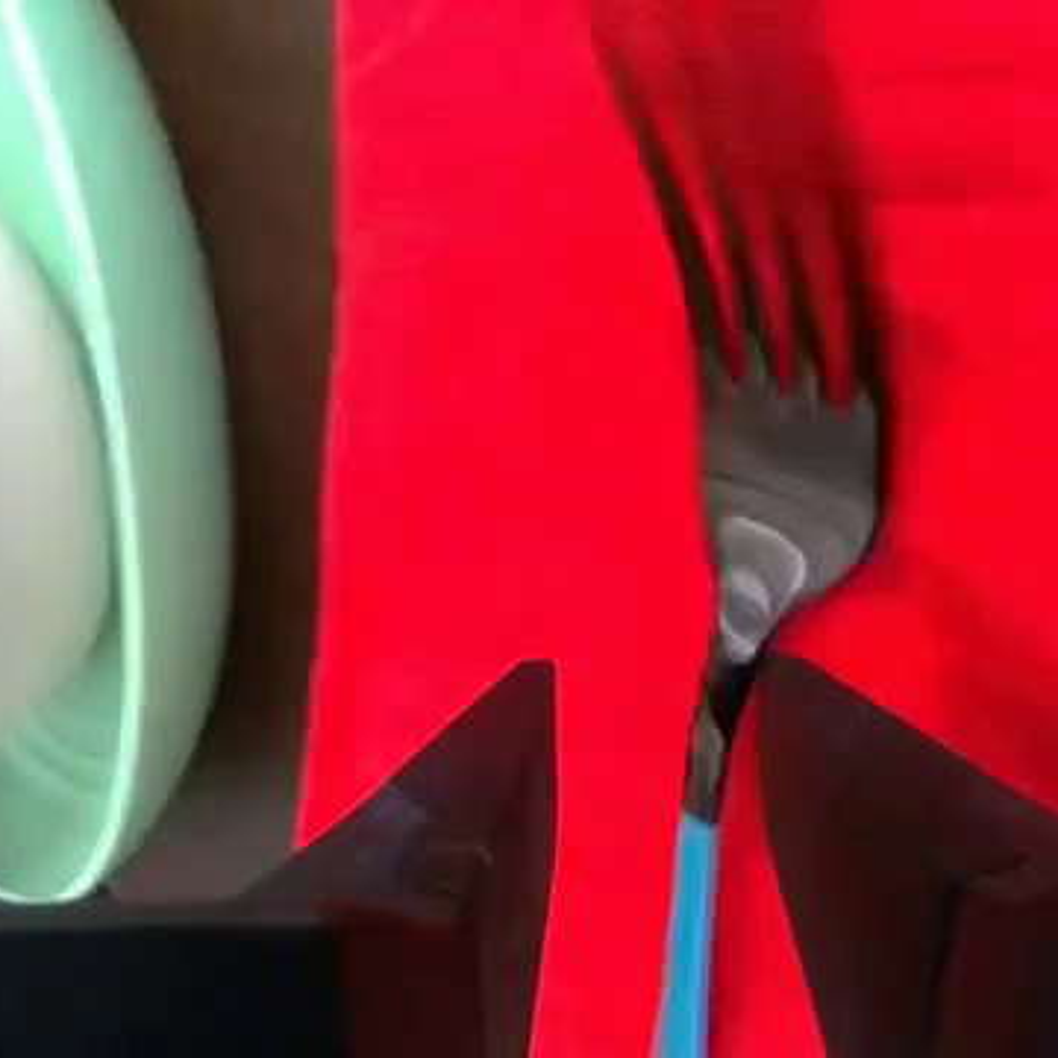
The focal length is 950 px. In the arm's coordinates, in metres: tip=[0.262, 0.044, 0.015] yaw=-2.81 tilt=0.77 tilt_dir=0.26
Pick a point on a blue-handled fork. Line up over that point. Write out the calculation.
Blue-handled fork: at (759, 589)
Where the gripper would land: (725, 653)
Error right in the image ≈ 0.005 m
Error up in the image ≈ 0.011 m
Image right, in the arm's axes = (cos(yaw), sin(yaw)) = (cos(-2.81), sin(-2.81)) = (-0.946, -0.326)
Image up, in the arm's axes = (-sin(yaw), cos(yaw)) = (0.326, -0.946)
Move = error right × image right + error up × image up = 0.005 × (-0.946, -0.326) + 0.011 × (0.326, -0.946) = (-0.001, -0.012) m
Goal = tip + move = (0.262, 0.044) + (-0.001, -0.012) = (0.261, 0.032) m
Distance to move = √((-0.001)² + (-0.012)²) = 0.012 m
Lined up to begin with (within 0.02 m)? 0.012 < 0.02, so yes
